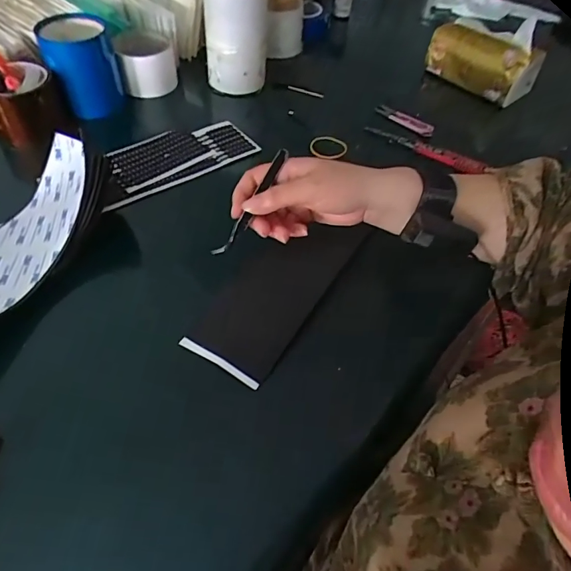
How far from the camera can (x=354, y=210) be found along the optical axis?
410mm

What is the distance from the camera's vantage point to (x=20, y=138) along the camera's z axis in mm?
563

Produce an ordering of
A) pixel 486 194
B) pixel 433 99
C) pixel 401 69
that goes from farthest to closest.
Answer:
pixel 401 69 > pixel 433 99 > pixel 486 194

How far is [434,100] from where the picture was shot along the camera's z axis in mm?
720

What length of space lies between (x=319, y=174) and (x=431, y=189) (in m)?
0.107

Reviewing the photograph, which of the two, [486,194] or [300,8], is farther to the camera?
[300,8]

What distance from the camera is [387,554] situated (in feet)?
0.845

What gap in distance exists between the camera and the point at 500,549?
236 mm

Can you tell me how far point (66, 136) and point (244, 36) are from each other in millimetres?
280

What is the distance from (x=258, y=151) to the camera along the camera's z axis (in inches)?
22.71

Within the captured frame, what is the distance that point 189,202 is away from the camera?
1.793 ft

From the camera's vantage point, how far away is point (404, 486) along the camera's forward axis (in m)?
0.302

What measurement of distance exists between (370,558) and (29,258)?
38.8 cm

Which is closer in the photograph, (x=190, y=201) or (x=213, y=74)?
(x=190, y=201)

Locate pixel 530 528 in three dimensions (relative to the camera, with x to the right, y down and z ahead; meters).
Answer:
(0.128, 0.127, 0.229)

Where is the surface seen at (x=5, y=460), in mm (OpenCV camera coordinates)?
(-218, 136, 342)

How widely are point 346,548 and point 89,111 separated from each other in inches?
23.77

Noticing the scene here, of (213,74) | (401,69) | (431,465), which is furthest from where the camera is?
(401,69)

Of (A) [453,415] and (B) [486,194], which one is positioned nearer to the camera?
(A) [453,415]

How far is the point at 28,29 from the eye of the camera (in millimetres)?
580

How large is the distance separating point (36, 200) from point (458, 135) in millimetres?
664

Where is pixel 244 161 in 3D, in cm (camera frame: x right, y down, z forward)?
(-5.4, -16.1, 57.1)

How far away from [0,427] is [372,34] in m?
0.979
